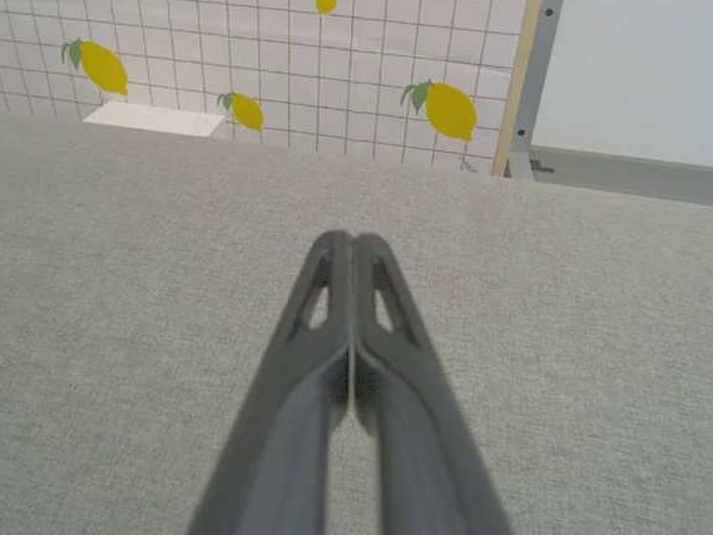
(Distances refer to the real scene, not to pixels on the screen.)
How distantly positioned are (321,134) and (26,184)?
2.152 feet

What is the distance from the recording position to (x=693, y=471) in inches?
10.53

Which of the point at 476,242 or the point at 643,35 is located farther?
the point at 643,35

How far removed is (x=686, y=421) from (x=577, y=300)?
0.083 meters

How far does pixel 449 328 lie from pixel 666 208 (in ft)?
0.773

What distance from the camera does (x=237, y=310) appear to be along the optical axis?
0.319 meters

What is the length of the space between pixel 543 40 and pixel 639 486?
0.890 m

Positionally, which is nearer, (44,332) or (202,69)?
(44,332)

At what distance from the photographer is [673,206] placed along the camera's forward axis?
0.461 meters

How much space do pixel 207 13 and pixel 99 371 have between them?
790 mm

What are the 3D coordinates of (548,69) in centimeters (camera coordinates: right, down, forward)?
(33.7, -34.5, 106.2)

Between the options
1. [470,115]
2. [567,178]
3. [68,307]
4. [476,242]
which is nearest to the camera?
[68,307]

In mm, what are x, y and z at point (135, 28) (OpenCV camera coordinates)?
(-361, -390, 958)

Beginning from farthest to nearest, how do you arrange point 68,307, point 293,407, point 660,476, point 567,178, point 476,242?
1. point 567,178
2. point 476,242
3. point 68,307
4. point 660,476
5. point 293,407

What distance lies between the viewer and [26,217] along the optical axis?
0.374 m

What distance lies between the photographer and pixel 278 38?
0.930 m

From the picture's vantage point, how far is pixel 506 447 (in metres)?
0.269

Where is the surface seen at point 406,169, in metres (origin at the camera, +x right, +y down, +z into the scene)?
(0.039, -0.074, 0.470)

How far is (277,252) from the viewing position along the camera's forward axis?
360mm

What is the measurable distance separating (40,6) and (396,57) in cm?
60.4

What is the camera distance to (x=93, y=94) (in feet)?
3.454

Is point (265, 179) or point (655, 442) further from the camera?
point (265, 179)

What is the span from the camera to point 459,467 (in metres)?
0.066
